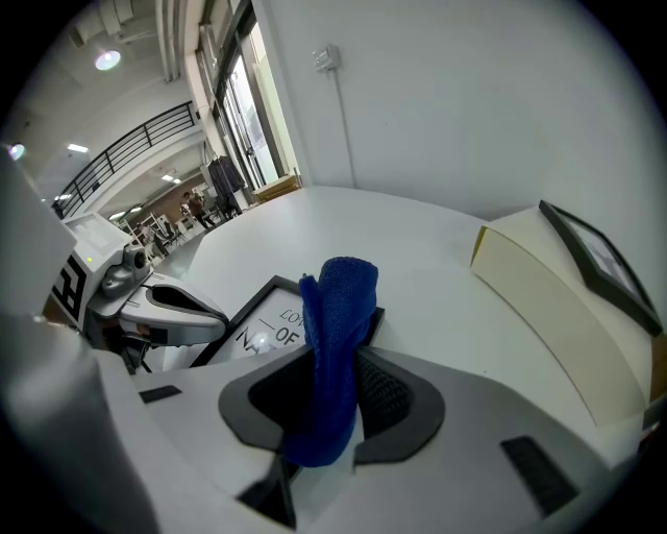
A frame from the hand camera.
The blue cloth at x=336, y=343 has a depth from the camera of nine centimetres.
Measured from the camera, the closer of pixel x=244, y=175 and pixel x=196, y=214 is pixel x=244, y=175.
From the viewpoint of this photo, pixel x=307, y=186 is eighty centimetres away.
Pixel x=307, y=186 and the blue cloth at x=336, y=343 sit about eighty-seven centimetres from each other.
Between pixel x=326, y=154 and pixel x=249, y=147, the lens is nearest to pixel x=326, y=154.
